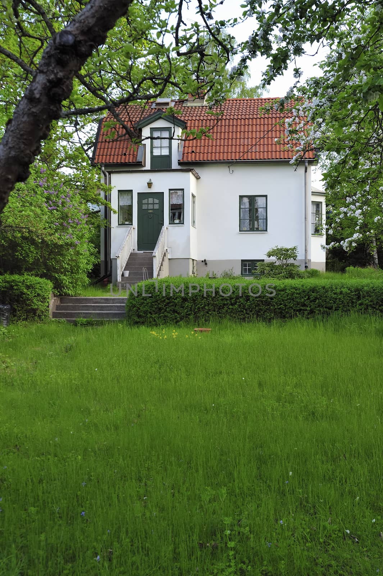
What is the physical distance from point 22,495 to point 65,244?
35.5ft

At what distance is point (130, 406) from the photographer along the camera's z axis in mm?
5730

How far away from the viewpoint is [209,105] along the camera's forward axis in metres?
5.05

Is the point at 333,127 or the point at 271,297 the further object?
the point at 271,297

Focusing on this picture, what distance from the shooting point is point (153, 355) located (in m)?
8.30

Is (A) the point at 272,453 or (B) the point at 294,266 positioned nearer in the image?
(A) the point at 272,453

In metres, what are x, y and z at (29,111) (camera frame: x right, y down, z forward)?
(-0.87, -0.94, 2.44)

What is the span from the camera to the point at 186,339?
9.52 metres

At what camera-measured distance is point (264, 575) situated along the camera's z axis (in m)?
2.88

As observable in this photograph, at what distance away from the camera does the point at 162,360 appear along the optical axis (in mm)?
7984

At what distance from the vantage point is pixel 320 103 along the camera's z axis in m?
5.65

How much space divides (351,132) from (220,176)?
1564 centimetres

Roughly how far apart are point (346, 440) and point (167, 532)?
87.0 inches

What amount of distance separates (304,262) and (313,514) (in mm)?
17673

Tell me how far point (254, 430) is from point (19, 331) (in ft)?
25.8

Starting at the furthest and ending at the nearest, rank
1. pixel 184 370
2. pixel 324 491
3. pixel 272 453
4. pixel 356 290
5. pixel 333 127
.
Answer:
pixel 356 290 > pixel 184 370 > pixel 333 127 > pixel 272 453 > pixel 324 491

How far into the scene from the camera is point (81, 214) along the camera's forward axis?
1442cm

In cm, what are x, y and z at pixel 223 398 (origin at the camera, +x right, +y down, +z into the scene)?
(43, 145, 601)

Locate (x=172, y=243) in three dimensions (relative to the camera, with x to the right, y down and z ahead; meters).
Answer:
(-0.80, -1.93, 19.61)

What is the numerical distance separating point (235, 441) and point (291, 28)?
431 cm

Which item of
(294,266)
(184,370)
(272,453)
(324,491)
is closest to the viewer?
(324,491)

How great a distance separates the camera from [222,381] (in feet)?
22.0

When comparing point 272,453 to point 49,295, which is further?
point 49,295
